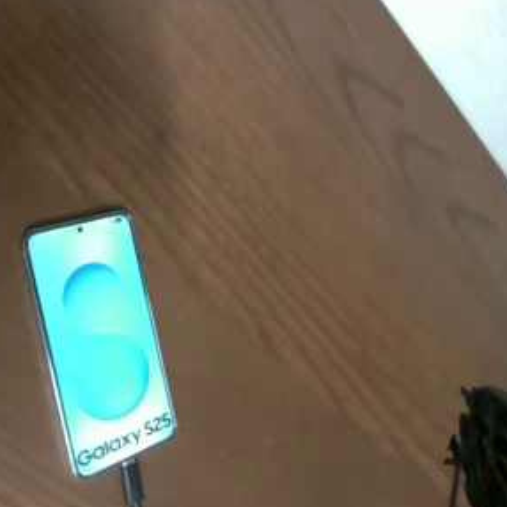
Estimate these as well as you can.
I'm curious how long the phone is. (Unit: inches) Roughly is fine. Digits only.
6
Can I get the width of the phone (inches)? Roughly is fine. Digits only.
3
From this vantage point, how far off is the phone (inches)? Roughly is fine. Digits only.
13
